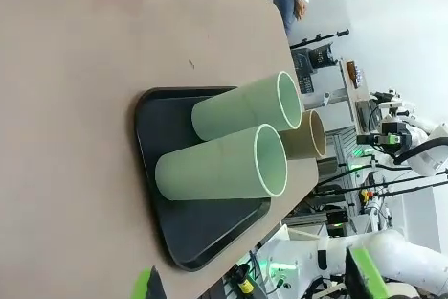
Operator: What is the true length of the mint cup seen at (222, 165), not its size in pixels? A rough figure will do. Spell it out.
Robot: Seventeen centimetres
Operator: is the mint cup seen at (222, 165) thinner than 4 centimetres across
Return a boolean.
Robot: False
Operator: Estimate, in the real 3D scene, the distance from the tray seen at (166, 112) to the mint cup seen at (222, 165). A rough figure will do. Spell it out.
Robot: Fourteen centimetres
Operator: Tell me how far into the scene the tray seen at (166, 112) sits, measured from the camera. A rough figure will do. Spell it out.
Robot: Forty-seven centimetres
